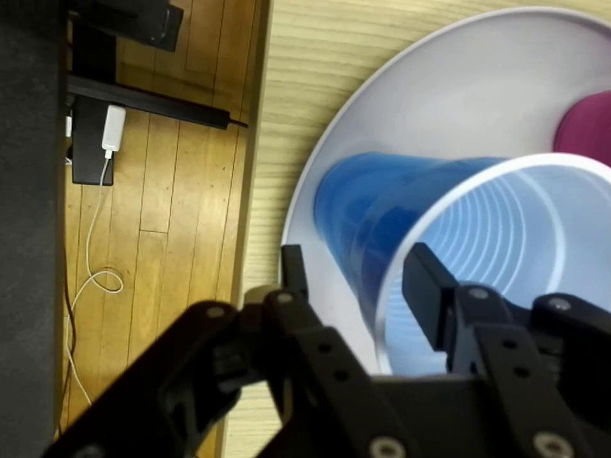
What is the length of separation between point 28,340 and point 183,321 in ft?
0.35

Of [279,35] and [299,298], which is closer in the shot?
[299,298]

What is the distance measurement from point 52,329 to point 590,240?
216 mm

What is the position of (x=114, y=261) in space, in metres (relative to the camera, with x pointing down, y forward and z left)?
(0.068, 0.941, 0.397)

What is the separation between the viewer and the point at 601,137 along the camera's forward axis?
0.805 feet

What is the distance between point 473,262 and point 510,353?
0.492 ft

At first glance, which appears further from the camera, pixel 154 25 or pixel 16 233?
pixel 154 25

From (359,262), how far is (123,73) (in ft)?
2.75

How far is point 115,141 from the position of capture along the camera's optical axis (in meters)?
0.80

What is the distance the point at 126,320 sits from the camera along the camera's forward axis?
3.198ft

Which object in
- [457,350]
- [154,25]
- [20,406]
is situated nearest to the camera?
[457,350]

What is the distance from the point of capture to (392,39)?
23.7 centimetres

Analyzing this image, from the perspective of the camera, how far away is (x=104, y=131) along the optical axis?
31.16 inches

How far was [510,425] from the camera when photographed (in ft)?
0.25

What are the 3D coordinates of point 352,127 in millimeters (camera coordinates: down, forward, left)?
(-51, 239, -23)

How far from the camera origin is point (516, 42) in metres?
0.25

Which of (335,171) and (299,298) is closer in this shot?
(299,298)

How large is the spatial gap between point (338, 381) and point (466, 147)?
0.664 feet

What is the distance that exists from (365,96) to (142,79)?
2.484 ft

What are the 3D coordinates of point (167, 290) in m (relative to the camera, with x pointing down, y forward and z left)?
(0.132, 0.981, 0.296)

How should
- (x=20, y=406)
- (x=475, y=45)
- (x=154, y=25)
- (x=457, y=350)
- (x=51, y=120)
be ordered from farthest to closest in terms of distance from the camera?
(x=475, y=45) → (x=154, y=25) → (x=20, y=406) → (x=51, y=120) → (x=457, y=350)

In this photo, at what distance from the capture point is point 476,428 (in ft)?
0.28

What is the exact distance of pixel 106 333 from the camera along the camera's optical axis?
97.0 centimetres
